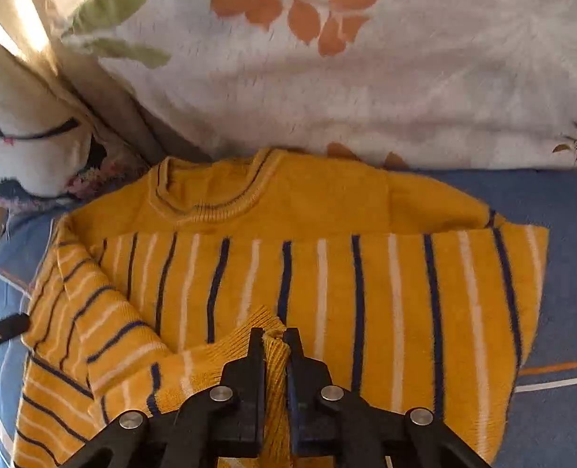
<question>Do you have the sleeve in sight? Write 1 for yes and 0 for no.</question>
<answer>1</answer>
<question>Give me the depth of the surface at (183, 325). [millimeters] Tell me briefly.</question>
<answer>Close to 146 mm.</answer>
<question>What's the range from the camera to the small yellow sweater located at (369, 308), in millimeters? Tell me briefly. (Use 'n/a' if it's out of view.)</question>
<answer>Roughly 125 mm from the viewpoint.</answer>
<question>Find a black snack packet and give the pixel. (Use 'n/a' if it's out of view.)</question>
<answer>n/a</answer>
